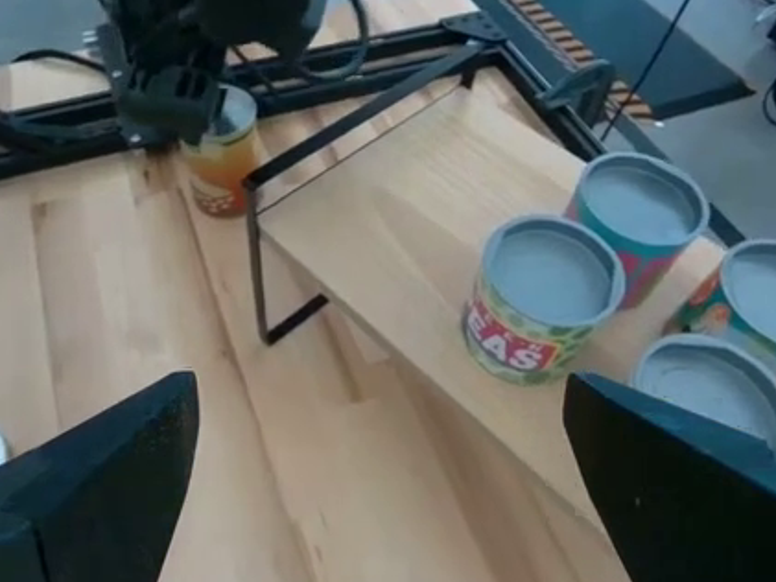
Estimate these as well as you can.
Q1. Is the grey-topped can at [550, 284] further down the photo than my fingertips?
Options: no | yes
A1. no

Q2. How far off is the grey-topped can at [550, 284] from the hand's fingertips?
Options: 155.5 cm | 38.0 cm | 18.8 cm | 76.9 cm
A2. 18.8 cm

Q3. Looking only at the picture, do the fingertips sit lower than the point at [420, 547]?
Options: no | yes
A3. no

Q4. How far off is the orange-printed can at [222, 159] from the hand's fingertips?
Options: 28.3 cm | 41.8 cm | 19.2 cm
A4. 41.8 cm

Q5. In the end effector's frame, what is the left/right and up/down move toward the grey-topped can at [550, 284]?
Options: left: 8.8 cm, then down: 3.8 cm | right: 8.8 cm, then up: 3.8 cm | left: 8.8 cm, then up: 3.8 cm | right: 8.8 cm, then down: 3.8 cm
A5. right: 8.8 cm, then down: 3.8 cm

